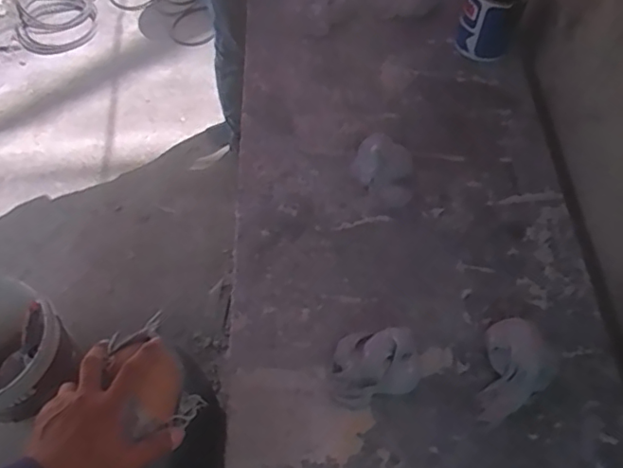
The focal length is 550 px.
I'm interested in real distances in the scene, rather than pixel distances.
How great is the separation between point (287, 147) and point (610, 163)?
18.25 inches

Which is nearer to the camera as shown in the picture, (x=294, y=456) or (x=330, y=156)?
(x=294, y=456)

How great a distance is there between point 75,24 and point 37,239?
1.002m

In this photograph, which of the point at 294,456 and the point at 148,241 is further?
the point at 148,241

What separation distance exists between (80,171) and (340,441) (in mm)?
1524

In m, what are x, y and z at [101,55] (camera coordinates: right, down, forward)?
(-0.819, -0.697, 2.135)

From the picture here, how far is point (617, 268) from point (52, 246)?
1.557 m

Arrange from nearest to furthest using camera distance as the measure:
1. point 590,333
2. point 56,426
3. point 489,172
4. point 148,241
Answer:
1. point 56,426
2. point 590,333
3. point 489,172
4. point 148,241

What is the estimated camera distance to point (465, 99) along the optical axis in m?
0.927

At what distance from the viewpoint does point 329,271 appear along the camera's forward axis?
2.485ft

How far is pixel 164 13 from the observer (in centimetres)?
223.9

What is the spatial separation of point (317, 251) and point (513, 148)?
36.7 centimetres

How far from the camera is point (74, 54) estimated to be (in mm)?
2119

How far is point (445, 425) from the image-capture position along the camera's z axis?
65.4 centimetres

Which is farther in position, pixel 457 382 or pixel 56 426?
pixel 457 382

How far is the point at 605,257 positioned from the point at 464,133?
11.26 inches

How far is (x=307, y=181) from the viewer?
836 mm

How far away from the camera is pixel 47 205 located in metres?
1.779

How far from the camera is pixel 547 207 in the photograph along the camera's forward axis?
0.811m

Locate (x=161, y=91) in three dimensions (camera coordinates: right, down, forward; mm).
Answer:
(-554, -526, 2017)

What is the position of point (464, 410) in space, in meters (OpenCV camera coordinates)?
(0.185, 0.214, 0.662)

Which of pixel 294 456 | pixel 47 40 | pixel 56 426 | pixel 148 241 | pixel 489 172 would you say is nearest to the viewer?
pixel 56 426

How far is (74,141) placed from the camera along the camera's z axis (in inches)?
75.19
